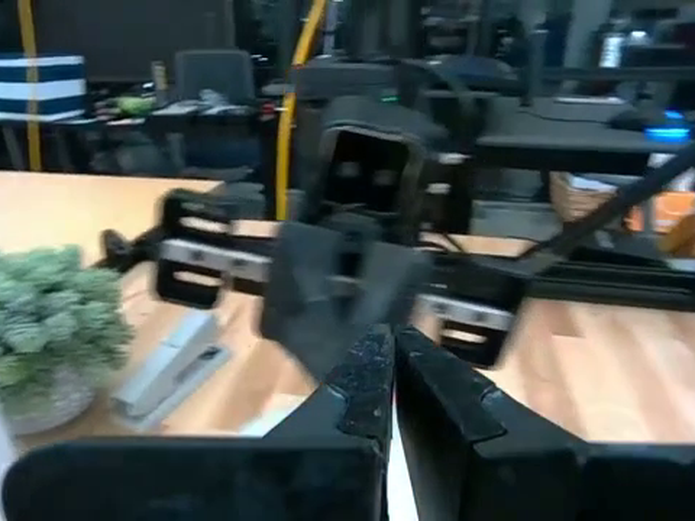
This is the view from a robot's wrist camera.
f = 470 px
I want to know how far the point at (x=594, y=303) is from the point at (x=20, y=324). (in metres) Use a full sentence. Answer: Between the point at (x=594, y=303) and the point at (x=20, y=324), the distance is 0.571 meters.
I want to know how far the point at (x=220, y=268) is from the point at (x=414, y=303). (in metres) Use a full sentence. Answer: Between the point at (x=220, y=268) and the point at (x=414, y=303), the distance is 0.093 meters.
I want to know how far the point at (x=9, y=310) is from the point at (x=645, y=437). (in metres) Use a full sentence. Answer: Between the point at (x=9, y=310) and the point at (x=645, y=437), the distance is 0.480 meters.
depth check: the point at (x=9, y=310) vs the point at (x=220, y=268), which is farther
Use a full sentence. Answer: Out of the point at (x=9, y=310) and the point at (x=220, y=268), the one further from the camera is the point at (x=9, y=310).
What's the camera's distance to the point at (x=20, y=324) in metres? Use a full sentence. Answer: The depth of the point at (x=20, y=324) is 0.302 meters.
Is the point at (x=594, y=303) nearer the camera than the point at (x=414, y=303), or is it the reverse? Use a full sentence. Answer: Checking the point at (x=594, y=303) against the point at (x=414, y=303), the one with less depth is the point at (x=414, y=303).
